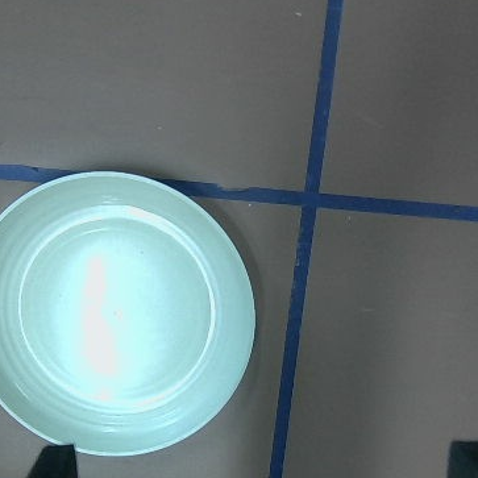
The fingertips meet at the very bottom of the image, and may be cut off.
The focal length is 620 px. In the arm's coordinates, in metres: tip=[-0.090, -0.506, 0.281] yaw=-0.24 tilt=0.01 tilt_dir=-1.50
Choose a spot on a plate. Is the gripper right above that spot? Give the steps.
Plate: pixel (108, 296)
Where the gripper would land: (242, 283)
Error right in the picture ≈ -0.094 m
Error up in the picture ≈ -0.011 m
Picture right, in the arm's axes = (cos(yaw), sin(yaw)) = (cos(-0.24), sin(-0.24)) = (0.971, -0.238)
Picture up, in the arm's axes = (-sin(yaw), cos(yaw)) = (0.238, 0.971)
Move = error right × picture right + error up × picture up = -0.094 × (0.971, -0.238) + (-0.011) × (0.238, 0.971) = (-0.094, 0.012) m
Target = tip + move = (-0.090, -0.506) + (-0.094, 0.012) = (-0.184, -0.494) m
Distance to move = √((-0.094)² + 0.012²) = 0.095 m
Lined up (within 0.02 m)? 0.095 ≥ 0.02, so no
